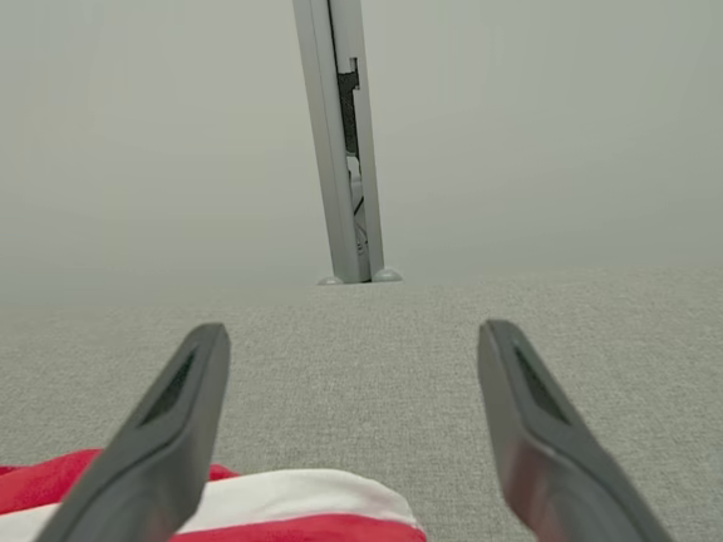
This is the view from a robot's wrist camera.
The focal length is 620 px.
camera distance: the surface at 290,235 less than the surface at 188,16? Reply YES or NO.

NO

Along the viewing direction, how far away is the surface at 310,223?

730 millimetres

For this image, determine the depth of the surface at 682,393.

316 millimetres

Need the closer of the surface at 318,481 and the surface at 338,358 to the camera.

the surface at 318,481

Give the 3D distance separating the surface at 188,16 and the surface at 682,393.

568 millimetres

